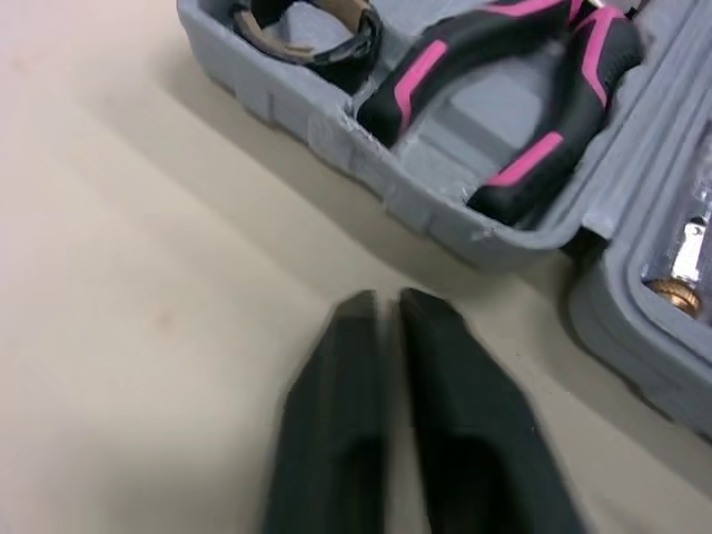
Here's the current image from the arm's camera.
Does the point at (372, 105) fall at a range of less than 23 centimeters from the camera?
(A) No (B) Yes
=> B
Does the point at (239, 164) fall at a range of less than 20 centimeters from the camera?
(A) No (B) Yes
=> B
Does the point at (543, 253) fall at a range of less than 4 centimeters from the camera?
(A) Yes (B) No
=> B
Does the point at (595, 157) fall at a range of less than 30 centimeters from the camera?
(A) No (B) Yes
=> B
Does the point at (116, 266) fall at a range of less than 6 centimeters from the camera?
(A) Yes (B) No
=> B
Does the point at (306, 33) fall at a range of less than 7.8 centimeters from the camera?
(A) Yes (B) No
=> B
